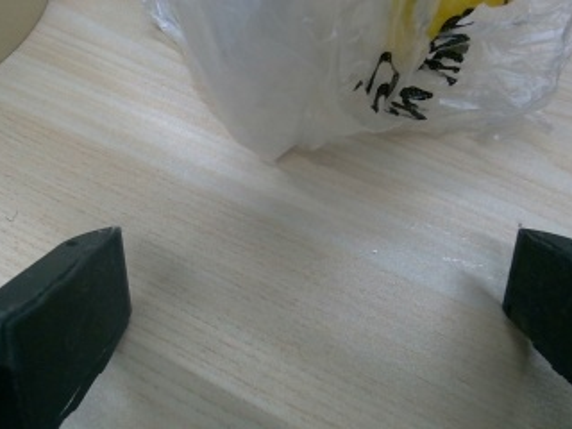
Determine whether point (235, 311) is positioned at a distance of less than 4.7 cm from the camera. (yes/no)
no
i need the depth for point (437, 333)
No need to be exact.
Somewhere near 10 cm.
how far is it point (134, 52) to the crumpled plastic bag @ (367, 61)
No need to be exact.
Roughly 9 cm.
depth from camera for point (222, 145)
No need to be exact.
12 cm.
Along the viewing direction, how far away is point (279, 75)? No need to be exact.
9 cm from the camera.
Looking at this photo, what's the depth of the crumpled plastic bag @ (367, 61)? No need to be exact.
I'd estimate 9 cm.
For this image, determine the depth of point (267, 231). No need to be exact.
Estimated at 11 cm.
